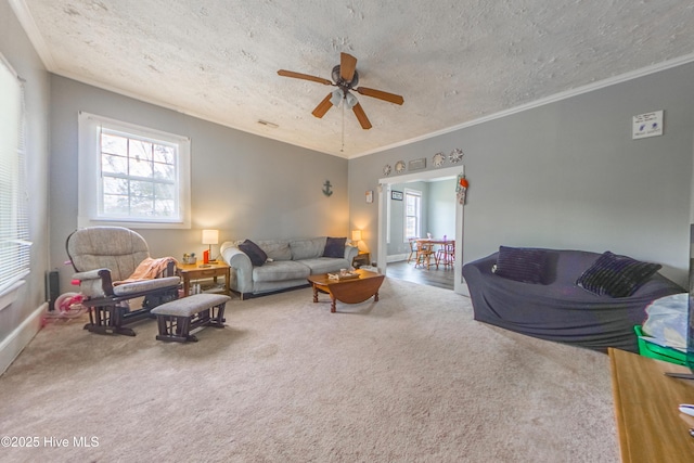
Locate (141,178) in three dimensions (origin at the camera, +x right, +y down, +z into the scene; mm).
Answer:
(-2750, -711, 3373)

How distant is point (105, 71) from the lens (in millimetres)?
2746

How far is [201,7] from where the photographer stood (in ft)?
6.12

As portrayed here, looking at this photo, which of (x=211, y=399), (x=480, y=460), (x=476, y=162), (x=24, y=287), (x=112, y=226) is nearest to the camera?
(x=480, y=460)

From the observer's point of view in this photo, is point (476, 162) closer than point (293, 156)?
Yes

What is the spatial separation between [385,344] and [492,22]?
2.75 metres

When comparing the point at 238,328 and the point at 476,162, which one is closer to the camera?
the point at 238,328

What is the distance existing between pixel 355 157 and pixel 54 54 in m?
4.51

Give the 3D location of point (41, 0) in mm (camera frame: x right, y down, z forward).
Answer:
(-2263, -1712, 1868)

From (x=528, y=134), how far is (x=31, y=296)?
5.69m

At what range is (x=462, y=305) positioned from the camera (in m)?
3.38

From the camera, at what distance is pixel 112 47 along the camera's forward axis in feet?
7.70

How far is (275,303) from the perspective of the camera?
3365mm

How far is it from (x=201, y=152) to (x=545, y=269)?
16.1ft

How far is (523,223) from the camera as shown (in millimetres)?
3398

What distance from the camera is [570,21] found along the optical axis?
193cm

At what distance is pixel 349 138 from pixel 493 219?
278cm

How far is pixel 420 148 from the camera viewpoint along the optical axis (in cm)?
455

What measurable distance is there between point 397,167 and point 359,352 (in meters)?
3.71

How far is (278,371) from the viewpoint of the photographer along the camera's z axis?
180 cm

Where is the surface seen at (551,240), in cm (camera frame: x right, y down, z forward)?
(258, 11, 318)

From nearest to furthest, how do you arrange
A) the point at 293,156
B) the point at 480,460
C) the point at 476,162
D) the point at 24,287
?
1. the point at 480,460
2. the point at 24,287
3. the point at 476,162
4. the point at 293,156

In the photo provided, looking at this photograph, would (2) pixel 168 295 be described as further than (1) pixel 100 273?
Yes
